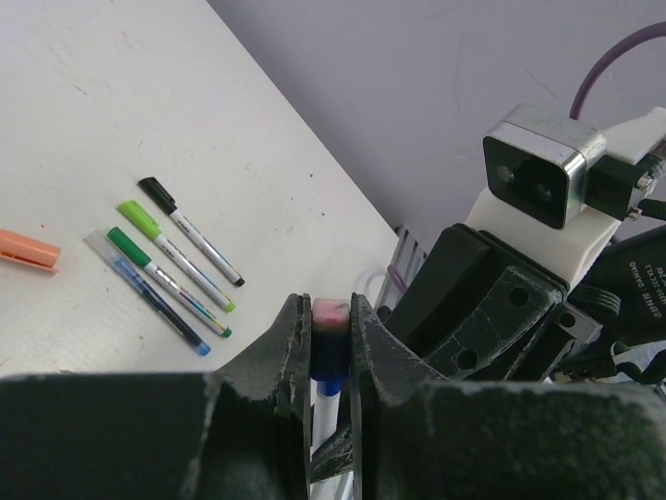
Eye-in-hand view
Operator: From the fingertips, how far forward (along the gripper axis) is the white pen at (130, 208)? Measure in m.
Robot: Roughly 0.180 meters.
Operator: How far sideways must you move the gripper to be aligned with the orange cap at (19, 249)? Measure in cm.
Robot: 22.0 centimeters left to line up with the orange cap at (19, 249).
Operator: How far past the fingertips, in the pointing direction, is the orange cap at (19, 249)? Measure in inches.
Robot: The orange cap at (19, 249): 3.8 inches.
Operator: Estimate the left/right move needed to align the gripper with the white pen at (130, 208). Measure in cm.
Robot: 18.4 centimeters left.
